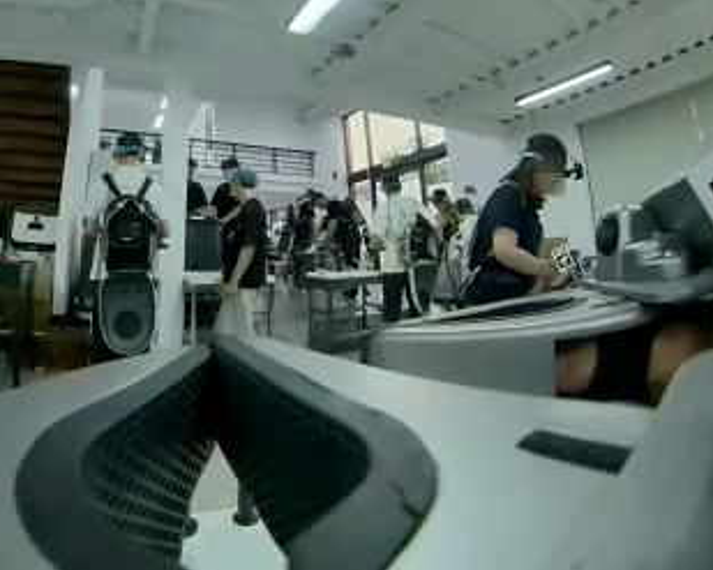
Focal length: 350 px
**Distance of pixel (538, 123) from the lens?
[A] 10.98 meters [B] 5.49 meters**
B

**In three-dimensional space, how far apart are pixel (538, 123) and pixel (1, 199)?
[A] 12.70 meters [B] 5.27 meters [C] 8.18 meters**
C

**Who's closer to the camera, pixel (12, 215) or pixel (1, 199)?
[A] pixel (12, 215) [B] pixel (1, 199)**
A

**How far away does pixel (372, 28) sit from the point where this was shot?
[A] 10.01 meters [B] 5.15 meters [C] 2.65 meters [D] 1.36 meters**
C

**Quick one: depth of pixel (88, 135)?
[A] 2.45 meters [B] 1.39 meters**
A

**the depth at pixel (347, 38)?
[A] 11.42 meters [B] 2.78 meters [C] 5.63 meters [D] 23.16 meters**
B

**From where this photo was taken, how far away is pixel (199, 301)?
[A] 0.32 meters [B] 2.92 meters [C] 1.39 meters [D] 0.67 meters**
B

